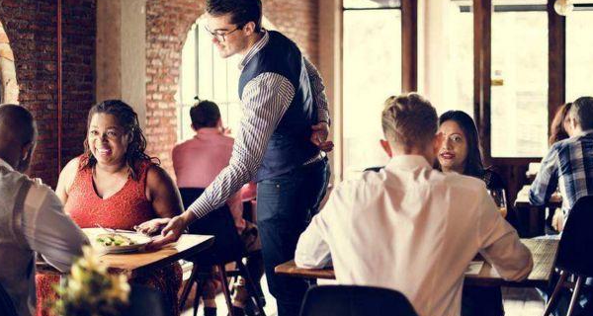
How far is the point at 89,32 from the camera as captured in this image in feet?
22.2

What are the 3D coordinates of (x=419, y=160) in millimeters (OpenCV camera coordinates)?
(359, 7, 2914)

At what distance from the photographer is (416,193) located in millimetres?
2824

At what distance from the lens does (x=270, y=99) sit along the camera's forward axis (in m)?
4.07

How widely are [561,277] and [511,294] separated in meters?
1.93

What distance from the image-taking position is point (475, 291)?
4.64m

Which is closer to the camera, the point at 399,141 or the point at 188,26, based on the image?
the point at 399,141

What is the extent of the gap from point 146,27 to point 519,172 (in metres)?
5.00

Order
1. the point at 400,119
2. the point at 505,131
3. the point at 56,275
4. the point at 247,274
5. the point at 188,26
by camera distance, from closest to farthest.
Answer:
1. the point at 400,119
2. the point at 56,275
3. the point at 247,274
4. the point at 188,26
5. the point at 505,131

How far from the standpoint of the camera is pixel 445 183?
2.83 meters

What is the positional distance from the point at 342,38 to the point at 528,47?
204cm

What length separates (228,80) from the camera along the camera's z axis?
9.43 metres

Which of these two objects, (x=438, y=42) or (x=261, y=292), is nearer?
(x=261, y=292)

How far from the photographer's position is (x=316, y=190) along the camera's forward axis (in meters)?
4.26

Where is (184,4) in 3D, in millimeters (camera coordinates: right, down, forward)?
(-899, -1231, 7973)

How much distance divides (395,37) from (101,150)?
278 inches

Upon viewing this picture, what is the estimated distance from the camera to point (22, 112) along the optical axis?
332 cm

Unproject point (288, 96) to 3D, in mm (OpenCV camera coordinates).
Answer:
(-35, -256, 4131)

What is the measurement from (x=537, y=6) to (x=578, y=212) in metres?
5.81

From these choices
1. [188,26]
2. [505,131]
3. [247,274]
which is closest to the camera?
[247,274]

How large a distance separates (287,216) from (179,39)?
4.03 meters

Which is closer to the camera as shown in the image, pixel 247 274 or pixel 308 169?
pixel 308 169

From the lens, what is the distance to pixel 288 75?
415cm
